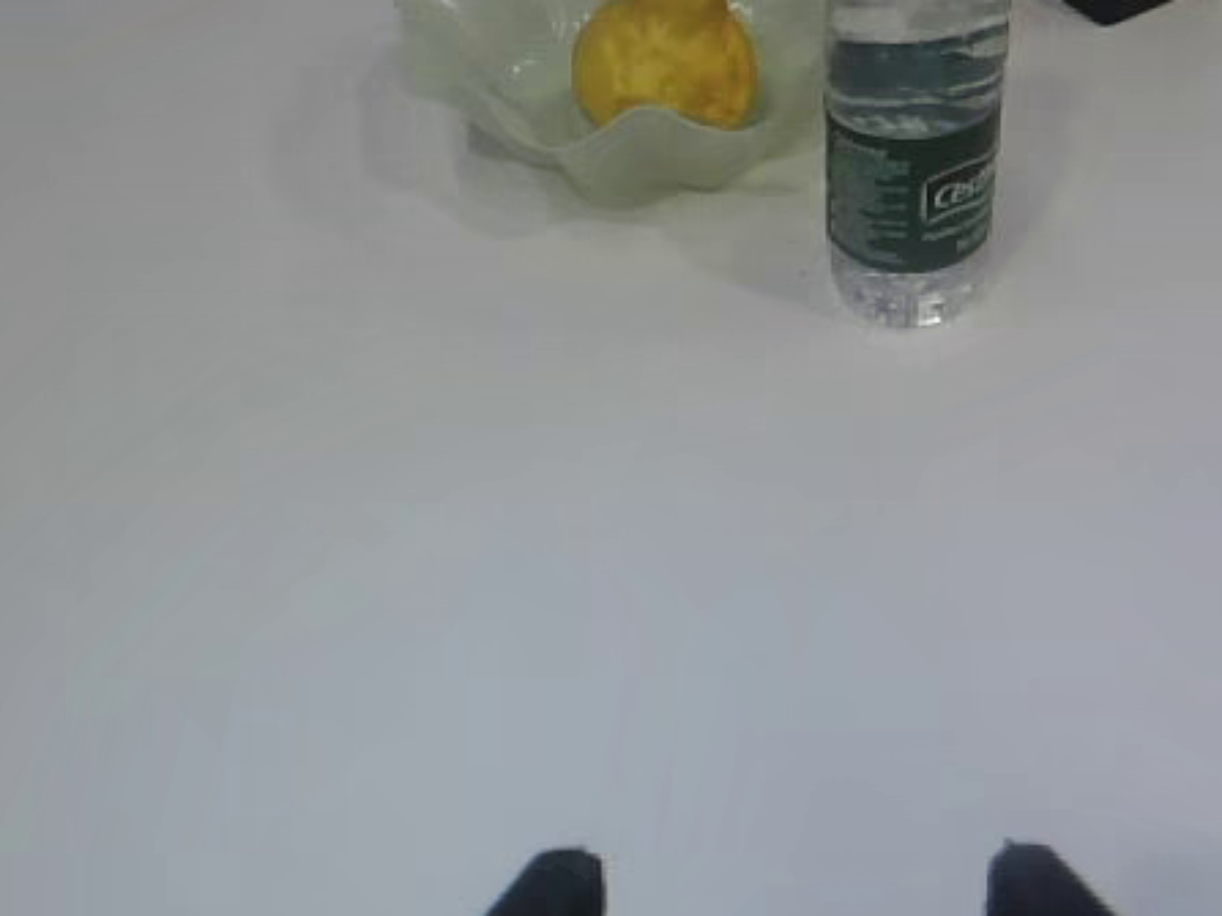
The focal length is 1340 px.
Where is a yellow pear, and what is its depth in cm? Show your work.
Position in the image: (665, 45)
Edge pixels: (575, 53), (753, 53)
Span in pixels = 753 - 575 = 178 px
Actual span ≈ 7.3 cm
Depth = focal length · actual span / span in pixels = 1340 · 7.3 / 178 = 55.0 cm
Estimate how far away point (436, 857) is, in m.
0.38
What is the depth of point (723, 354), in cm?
50.4
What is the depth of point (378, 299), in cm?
53.9
